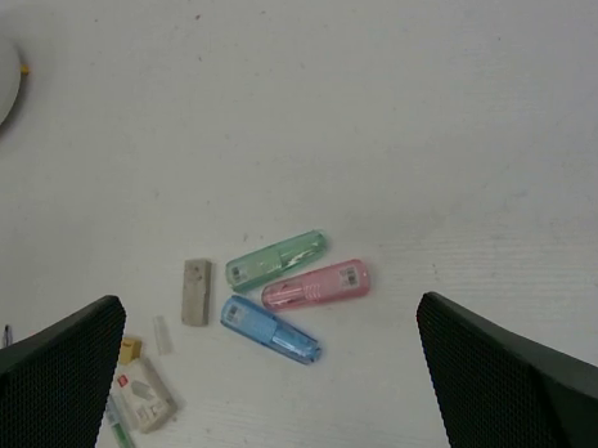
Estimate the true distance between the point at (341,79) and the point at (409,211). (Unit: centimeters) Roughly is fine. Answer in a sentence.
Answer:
The distance separating the point at (341,79) and the point at (409,211) is roughly 13 centimeters.
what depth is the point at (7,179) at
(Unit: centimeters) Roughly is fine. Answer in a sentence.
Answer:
The distance between the lens and the point at (7,179) is 53 centimeters.
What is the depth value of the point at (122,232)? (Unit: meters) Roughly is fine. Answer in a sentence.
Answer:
Relative to the camera, the point at (122,232) sits at a depth of 0.47 meters.
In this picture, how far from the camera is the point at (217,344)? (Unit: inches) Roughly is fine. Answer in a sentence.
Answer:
The range from the camera to the point at (217,344) is 16 inches.
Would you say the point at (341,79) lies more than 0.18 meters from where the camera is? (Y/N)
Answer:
Y
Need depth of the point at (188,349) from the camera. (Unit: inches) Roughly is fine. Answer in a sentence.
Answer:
The distance from the camera to the point at (188,349) is 16 inches.
